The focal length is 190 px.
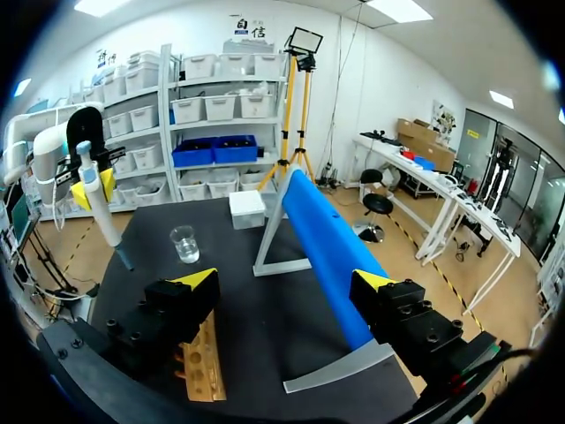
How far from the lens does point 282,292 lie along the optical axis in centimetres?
39.3

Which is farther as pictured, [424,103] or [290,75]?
[424,103]

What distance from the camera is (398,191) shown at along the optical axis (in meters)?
2.760

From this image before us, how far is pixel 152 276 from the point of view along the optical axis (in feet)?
1.223

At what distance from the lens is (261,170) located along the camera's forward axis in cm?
230.5

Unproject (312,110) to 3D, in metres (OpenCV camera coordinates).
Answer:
(0.332, -1.238, 2.187)

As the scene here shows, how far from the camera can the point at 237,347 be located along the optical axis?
0.886 ft

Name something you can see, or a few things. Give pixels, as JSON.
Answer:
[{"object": "clear beaker", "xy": [184, 244]}]

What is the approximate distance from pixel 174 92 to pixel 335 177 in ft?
8.183

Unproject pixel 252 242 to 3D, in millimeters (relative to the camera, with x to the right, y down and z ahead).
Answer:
(-97, 105, 529)

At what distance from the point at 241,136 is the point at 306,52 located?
48.33 inches

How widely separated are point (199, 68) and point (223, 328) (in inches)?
71.68

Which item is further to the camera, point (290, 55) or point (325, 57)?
point (325, 57)

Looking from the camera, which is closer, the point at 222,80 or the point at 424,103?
the point at 222,80

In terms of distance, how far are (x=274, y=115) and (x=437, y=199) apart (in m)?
3.176

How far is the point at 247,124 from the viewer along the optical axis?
2095 mm

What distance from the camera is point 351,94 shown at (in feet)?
7.165

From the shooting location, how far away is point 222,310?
1.106 ft
